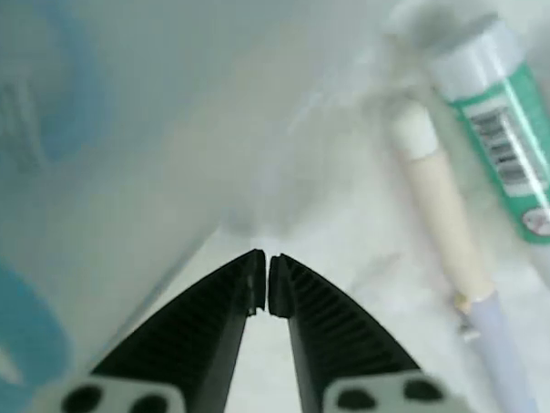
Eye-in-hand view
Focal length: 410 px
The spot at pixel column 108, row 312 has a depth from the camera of 14 centimetres.
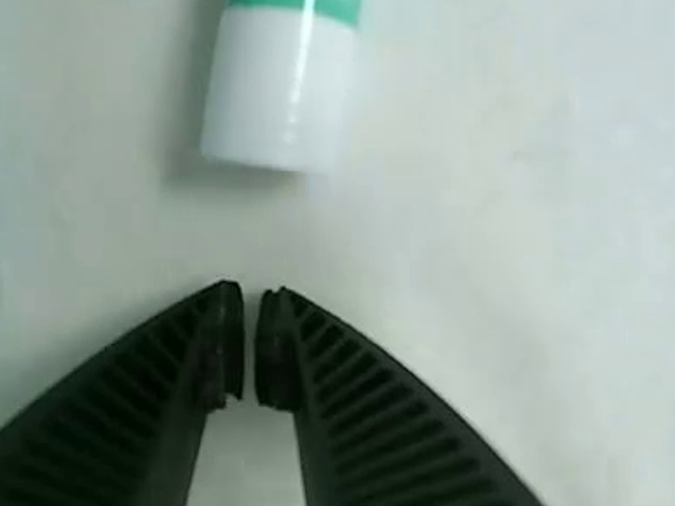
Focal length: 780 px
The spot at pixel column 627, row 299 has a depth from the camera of 14 centimetres.
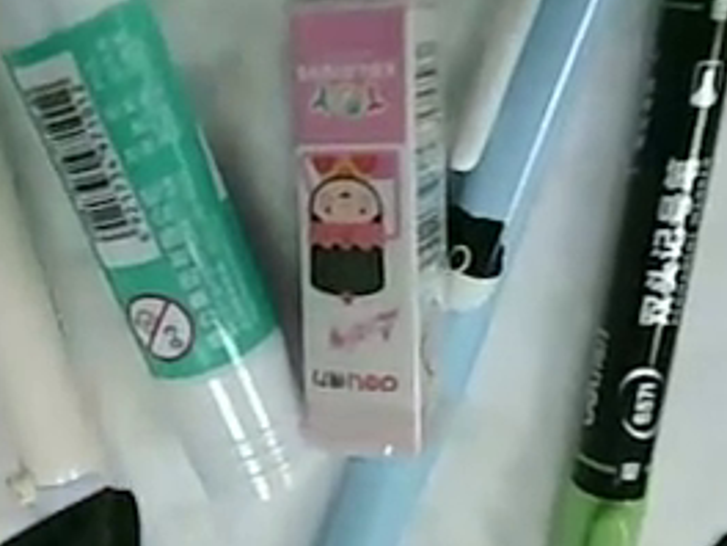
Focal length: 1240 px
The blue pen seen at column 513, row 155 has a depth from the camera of 17 centimetres.
